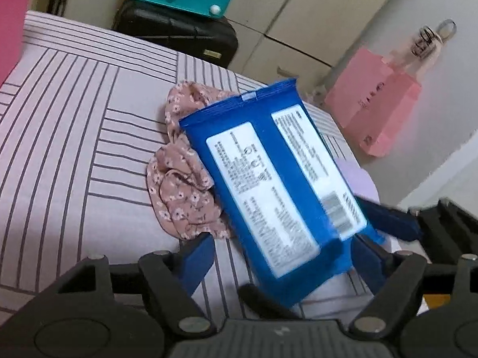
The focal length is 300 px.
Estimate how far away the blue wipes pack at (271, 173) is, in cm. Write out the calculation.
Physical size ≈ 12.6 cm
Edges: (229, 98), (330, 277)
Size in the image = √((330 − 229)² + (277 − 98)²) = 206 px
Depth = focal length × physical size / size in the image = 300 × 12.6 / 206 = 18.3 cm
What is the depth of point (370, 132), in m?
0.856
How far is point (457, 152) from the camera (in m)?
0.685
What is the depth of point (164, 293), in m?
0.076
